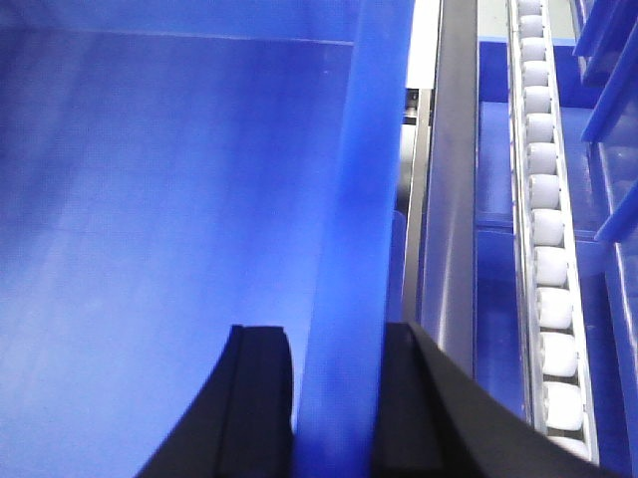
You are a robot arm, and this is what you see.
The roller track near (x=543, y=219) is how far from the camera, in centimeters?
The depth is 39.7 cm.

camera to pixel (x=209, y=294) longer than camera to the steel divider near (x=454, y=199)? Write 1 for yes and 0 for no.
0

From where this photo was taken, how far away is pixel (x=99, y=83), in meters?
Its depth is about 0.340 m.

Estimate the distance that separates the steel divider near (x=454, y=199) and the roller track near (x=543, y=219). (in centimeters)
Straight line: 9.0 cm.

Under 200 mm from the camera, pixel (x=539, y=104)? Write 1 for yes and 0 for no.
0

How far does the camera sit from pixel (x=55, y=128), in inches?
Close to 13.0 in.

